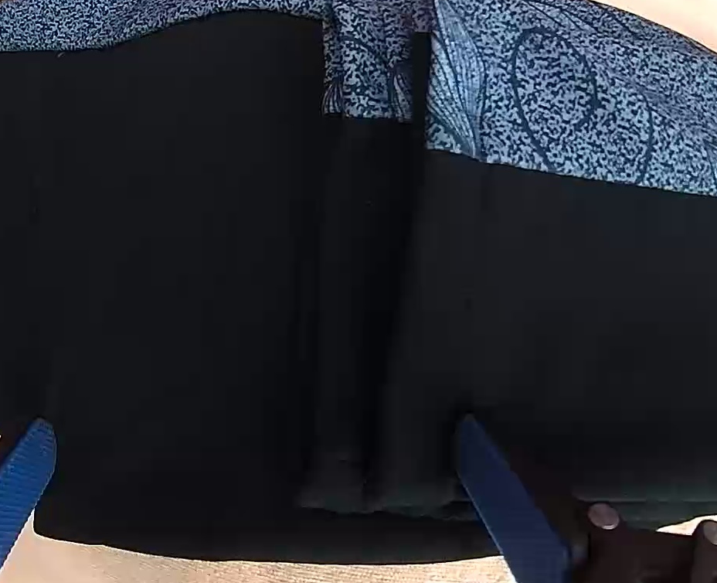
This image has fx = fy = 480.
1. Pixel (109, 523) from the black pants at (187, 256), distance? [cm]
9.5 centimeters
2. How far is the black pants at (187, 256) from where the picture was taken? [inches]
5.5 inches
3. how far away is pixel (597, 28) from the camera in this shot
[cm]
12.8 centimeters
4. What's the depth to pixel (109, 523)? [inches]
5.1 inches
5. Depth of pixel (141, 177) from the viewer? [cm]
14.5 centimeters
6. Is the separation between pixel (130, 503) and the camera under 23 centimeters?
yes
